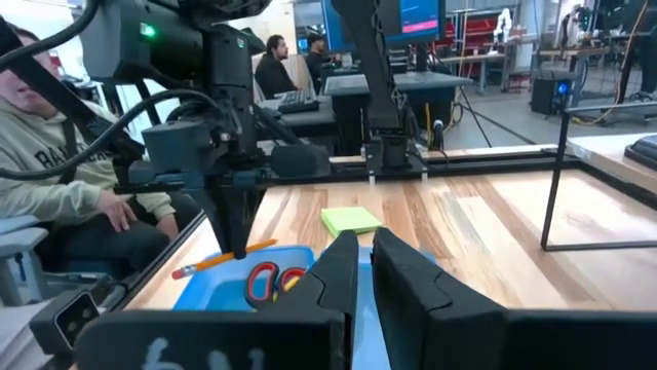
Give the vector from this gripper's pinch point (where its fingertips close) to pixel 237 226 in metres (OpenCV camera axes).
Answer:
(-0.099, 0.019, 0.204)

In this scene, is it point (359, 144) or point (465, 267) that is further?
point (359, 144)

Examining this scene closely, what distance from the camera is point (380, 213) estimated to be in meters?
0.57

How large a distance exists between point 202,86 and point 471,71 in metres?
4.74

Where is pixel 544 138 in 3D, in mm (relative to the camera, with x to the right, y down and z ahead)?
(2133, -480, 3317)

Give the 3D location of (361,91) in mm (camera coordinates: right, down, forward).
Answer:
(93, -291, 1030)

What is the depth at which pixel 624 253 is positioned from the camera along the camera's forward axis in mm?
413

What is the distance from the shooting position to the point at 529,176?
666mm

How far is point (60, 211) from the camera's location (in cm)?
107.2

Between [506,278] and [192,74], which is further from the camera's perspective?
[506,278]

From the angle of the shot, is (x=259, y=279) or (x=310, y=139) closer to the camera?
(x=259, y=279)

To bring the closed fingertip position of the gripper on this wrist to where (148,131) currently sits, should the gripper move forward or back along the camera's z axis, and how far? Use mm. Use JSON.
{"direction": "forward", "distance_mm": 134}

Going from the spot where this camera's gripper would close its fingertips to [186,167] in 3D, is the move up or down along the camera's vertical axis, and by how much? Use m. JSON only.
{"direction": "up", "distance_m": 0.033}

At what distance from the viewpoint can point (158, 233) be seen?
47.05 inches

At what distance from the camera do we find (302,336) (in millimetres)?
35

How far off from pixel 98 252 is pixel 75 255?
10.4 centimetres

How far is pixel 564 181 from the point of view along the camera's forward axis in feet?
2.06

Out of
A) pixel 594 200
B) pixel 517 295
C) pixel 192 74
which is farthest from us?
pixel 594 200

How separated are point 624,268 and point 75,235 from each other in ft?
4.79

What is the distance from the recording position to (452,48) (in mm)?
4317

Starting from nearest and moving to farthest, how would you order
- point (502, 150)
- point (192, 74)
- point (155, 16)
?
point (155, 16)
point (192, 74)
point (502, 150)

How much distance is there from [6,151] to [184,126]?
3.822ft

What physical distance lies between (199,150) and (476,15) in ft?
15.76

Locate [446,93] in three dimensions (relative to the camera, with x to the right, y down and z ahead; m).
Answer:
(0.377, -0.307, 1.096)

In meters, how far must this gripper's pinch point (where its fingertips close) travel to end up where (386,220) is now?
0.45

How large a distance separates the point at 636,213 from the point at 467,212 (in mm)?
241

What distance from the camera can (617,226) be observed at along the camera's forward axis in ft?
1.54
